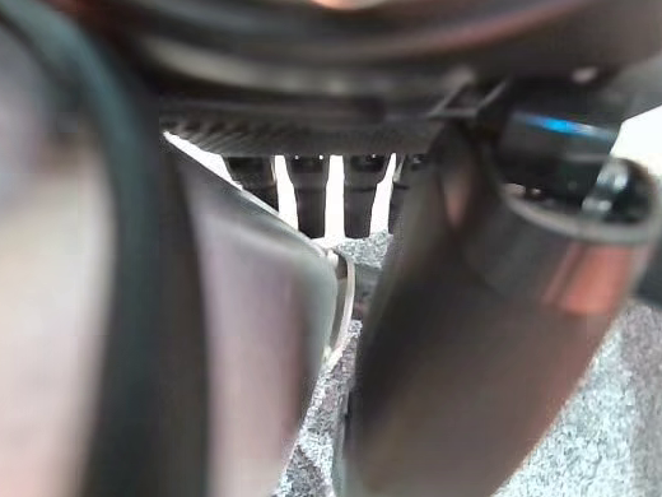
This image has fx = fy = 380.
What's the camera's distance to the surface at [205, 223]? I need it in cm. Approximately 6.4 centimetres
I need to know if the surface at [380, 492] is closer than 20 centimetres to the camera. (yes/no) Yes
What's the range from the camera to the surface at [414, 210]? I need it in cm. Approximately 6.6 centimetres
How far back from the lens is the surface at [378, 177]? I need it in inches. Approximately 4.8 inches
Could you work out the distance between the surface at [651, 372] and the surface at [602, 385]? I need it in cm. Approximately 6.3 centimetres
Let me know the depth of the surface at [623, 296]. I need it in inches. Approximately 2.1 inches
